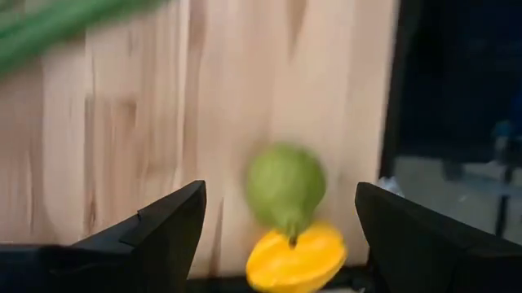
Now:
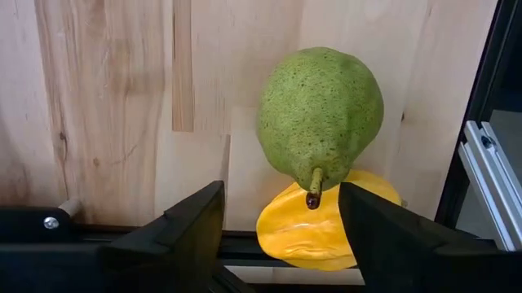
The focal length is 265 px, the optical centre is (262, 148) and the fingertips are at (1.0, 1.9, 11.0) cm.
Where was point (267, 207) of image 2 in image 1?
[254, 252]
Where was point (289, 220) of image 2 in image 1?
[274, 259]
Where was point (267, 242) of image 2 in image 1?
[258, 278]
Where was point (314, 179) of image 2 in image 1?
[291, 229]
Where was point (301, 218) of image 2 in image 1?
[282, 257]
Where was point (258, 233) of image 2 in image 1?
[250, 272]
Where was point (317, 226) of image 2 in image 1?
[294, 262]
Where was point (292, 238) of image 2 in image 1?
[276, 273]
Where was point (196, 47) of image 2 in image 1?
[200, 138]
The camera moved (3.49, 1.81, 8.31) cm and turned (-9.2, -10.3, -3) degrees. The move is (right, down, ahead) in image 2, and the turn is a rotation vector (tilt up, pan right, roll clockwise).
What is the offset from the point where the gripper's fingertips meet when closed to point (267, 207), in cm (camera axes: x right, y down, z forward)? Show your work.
In image 1: (254, 252)
Lens distortion: small
With the camera's turn undone = (254, 252) rotated by (9.2, 10.3, 3) degrees = (297, 207)
Disparity in x = 297 − 267 = 30 px
Pixels from centre = 297 − 262 = 35 px
Depth = (focal length × move right − pixels from centre × move ahead) ÷ disparity = (265 × 3.49 − 35 × 8.31) ÷ 30 = (924.85 − 290.85) ÷ 30 = 634 ÷ 30 = 21.1 cm
Right of the camera = (x − centre x) × depth ÷ focal length = (267 − 262) × 21.1 ÷ 265 = 0.4 cm
Down from the camera = (y − centre y) × depth ÷ focal length = (207 − 148) × 21.1 ÷ 265 = 4.7 cm
Offset = (right, down, depth) − fingertips = (0.4, 4.7, 21.1) − (1.0, 1.9, 11.0) = (-0.6, 2.8, 10.1) cm
If I closed now, would that point be between the fingertips? no
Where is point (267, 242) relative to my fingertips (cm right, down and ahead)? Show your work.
In image 1: (258, 278)
Lens distortion: small
With the camera's turn undone = (258, 278) rotated by (9.2, 10.3, 3) degrees = (299, 231)
Disparity in x = 299 − 267 = 32 px
Pixels from centre = 299 − 262 = 37 px
Depth = (focal length × move right − pixels from centre × move ahead) ÷ disparity = (265 × 3.49 − 37 × 8.31) ÷ 32 = (924.85 − 307.47) ÷ 32 = 617.38 ÷ 32 = 19.3 cm
Right of the camera = (x − centre x) × depth ÷ focal length = (267 − 262) × 19.3 ÷ 265 = 0.4 cm
Down from the camera = (y − centre y) × depth ÷ focal length = (242 − 148) × 19.3 ÷ 265 = 6.8 cm
Offset = (right, down, depth) − fingertips = (0.4, 6.8, 19.3) − (1.0, 1.9, 11.0) = (-0.6, 4.9, 8.3) cm
If I closed now, would that point be between the fingertips? no
